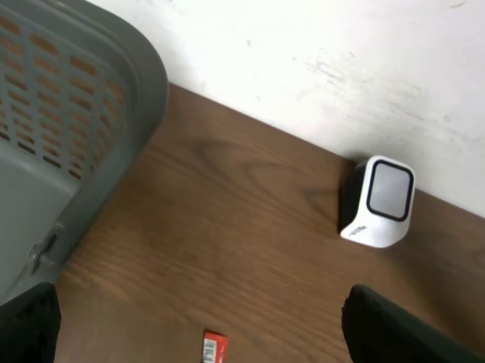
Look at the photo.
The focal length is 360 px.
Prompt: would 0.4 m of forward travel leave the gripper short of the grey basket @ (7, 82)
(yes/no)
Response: No.

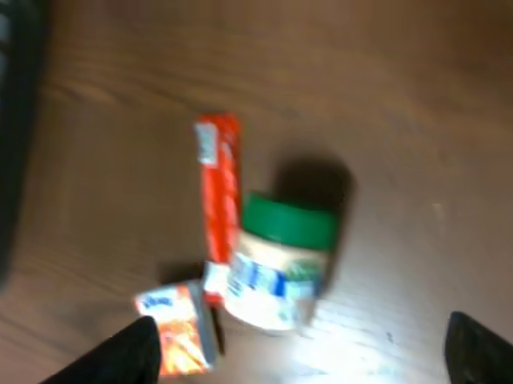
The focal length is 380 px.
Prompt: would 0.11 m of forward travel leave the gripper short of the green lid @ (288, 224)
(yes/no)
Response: Yes.

